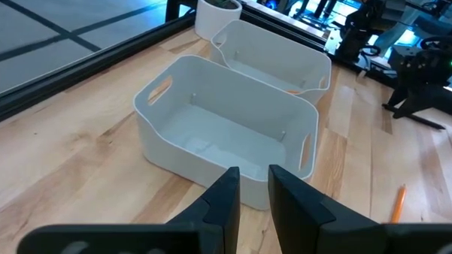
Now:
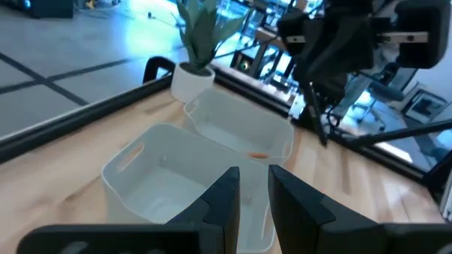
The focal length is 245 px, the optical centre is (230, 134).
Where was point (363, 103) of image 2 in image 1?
[405, 43]
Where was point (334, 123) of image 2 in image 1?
[374, 59]
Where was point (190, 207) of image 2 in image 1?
on the gripper
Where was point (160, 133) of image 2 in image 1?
[188, 67]
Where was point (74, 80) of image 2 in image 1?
[97, 33]
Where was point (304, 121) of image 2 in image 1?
[341, 57]
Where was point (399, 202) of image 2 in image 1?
[447, 142]
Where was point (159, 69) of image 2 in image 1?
[181, 7]
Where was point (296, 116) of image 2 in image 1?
[332, 52]
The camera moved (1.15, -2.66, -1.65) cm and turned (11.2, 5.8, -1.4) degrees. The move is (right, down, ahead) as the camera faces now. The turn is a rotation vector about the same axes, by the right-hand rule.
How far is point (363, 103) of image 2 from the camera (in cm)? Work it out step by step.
Match in image 1: (405, 43)
Lens distortion: small
Without the rotation = (405, 43) rotated by (-11.2, -5.8, 1.4) degrees = (364, 102)
Disparity in x = 364 - 363 = 1 px, too small to triangulate
Depth by eye ≈ 368.0 cm
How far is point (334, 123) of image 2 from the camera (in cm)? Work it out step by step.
Match in image 1: (374, 59)
Lens distortion: small
Without the rotation = (374, 59) rotated by (-11.2, -5.8, 1.4) degrees = (339, 114)
Disparity in y = 114 - 123 = -9 px, too small to triangulate
Depth by eye ≈ 71.3 cm
